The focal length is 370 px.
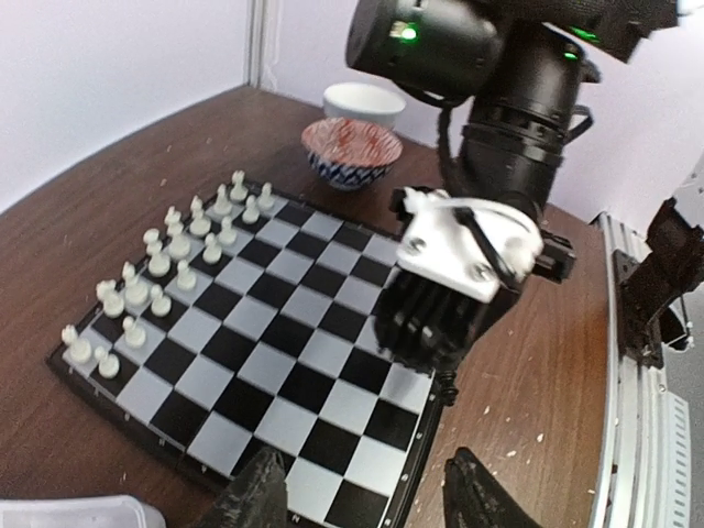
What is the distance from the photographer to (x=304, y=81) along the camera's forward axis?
668 millimetres

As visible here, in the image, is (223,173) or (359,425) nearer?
(359,425)

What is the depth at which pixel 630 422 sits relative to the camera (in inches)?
10.82

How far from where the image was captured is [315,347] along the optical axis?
0.266 meters

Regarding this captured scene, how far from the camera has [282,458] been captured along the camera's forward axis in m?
0.207

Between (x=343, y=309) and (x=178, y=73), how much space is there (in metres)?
0.531

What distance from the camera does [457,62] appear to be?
0.139 metres

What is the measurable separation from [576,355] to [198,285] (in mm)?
358

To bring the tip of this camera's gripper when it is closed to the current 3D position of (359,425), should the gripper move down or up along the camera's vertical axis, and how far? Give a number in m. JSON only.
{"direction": "down", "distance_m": 0.046}

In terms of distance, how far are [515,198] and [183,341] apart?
0.237 metres

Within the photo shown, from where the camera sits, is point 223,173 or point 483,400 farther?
point 223,173

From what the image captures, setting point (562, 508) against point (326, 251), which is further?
point (326, 251)

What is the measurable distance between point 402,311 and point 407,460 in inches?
5.80

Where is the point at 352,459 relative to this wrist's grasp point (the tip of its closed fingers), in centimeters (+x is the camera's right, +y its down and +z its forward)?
(-0.7, 6.4, 12.1)

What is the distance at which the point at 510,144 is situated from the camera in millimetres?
162

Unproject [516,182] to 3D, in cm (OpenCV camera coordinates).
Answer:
(7.5, -4.5, 16.7)

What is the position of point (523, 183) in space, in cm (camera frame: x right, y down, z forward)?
(7.9, -4.5, 16.6)

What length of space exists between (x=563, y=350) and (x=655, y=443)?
5.59 inches

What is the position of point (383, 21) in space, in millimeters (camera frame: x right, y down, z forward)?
(9, -101, 124)

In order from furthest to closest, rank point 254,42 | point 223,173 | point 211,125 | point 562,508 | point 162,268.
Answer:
point 254,42 → point 211,125 → point 223,173 → point 162,268 → point 562,508

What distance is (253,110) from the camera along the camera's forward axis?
559 millimetres

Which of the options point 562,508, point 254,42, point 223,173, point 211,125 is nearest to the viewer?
point 562,508

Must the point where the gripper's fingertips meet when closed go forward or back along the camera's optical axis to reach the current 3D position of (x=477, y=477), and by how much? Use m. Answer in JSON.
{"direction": "back", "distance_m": 0.019}

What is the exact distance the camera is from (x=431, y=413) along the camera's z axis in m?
0.245

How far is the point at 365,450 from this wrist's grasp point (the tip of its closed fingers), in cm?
14.0

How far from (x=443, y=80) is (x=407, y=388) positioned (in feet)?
0.654

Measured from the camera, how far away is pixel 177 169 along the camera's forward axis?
415 mm
